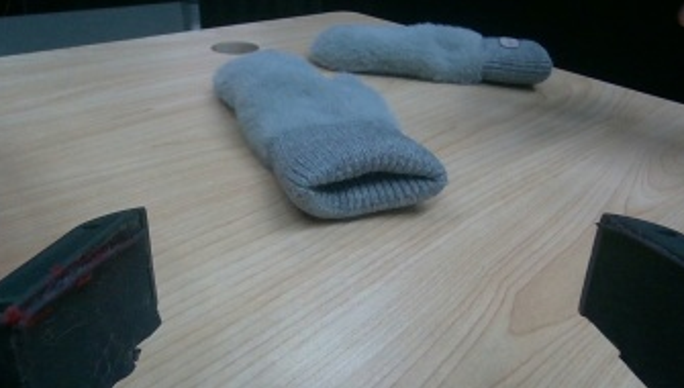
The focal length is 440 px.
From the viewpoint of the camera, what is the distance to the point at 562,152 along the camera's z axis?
315mm

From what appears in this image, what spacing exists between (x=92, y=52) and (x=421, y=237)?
15.57 inches

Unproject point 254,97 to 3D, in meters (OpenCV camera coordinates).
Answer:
(-0.056, -0.061, 0.282)

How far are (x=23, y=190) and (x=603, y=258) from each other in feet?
0.85

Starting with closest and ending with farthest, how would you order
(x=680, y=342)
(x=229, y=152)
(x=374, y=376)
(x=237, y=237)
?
(x=680, y=342)
(x=374, y=376)
(x=237, y=237)
(x=229, y=152)

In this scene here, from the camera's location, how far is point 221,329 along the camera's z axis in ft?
0.53

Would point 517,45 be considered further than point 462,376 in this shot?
Yes

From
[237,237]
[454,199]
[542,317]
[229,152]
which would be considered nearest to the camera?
[542,317]

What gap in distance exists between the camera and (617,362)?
6.40 inches

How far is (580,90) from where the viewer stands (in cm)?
43.5

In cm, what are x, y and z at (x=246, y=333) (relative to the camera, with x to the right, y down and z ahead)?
(-3.6, 5.2, 16.1)

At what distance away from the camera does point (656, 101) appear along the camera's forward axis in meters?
0.43

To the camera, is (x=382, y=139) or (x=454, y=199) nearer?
(x=382, y=139)

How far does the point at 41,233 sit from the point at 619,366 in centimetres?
24.7

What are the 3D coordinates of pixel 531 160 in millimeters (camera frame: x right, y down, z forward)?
(126, -22, 299)

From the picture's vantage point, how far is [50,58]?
411 millimetres

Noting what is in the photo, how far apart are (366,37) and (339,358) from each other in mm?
330

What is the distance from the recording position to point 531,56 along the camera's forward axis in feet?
1.32

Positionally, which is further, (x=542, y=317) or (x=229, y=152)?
(x=229, y=152)

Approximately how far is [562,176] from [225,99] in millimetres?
233

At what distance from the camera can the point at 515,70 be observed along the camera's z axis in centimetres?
40.4

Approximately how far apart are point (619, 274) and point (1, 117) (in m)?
0.37

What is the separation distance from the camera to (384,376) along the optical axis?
151mm
